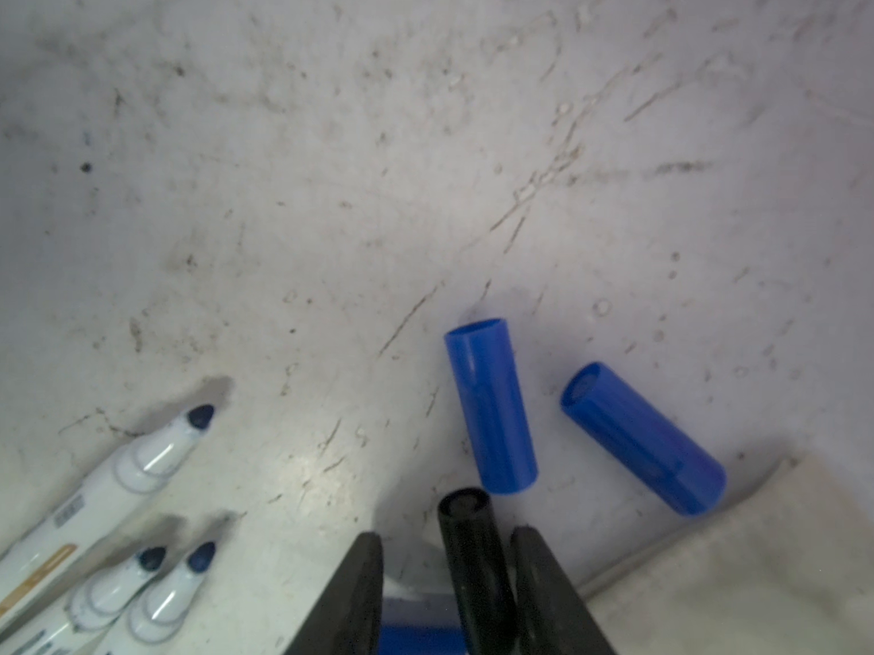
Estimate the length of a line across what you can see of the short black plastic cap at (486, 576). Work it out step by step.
Physical span ≈ 1.3 cm
Opposite edges: (452, 584), (507, 572)
Span in pixels = √((507 - 452)² + (584 - 572)²) = 56 px
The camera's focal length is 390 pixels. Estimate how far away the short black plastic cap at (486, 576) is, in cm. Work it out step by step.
Distance = focal length × physical span / span in pixels = 390 × 1.3 / 56 = 9.1 cm
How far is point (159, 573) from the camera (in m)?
0.10
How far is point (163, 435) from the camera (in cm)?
8.7
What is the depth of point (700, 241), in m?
0.09
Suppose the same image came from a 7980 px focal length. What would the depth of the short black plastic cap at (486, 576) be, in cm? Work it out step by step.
Distance = focal length × physical span / span in pixels = 7980 × 1.3 / 56 = 185.2 cm
